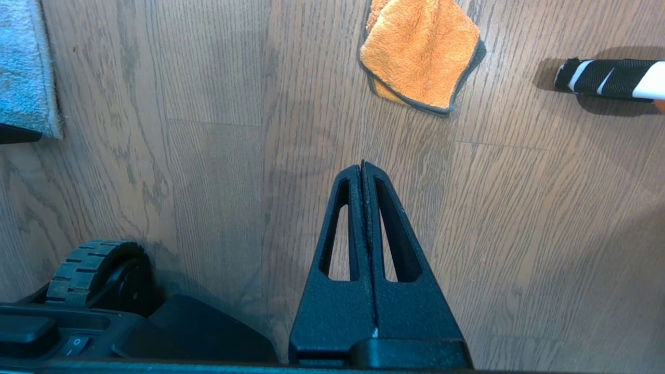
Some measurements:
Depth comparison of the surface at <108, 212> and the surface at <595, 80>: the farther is the surface at <108, 212>.
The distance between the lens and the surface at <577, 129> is 42.9cm.
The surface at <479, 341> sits 55.9cm from the camera.
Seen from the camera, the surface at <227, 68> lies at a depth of 41.9cm.
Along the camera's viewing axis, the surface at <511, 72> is 40.7cm out.
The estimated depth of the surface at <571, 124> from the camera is 42.7cm.
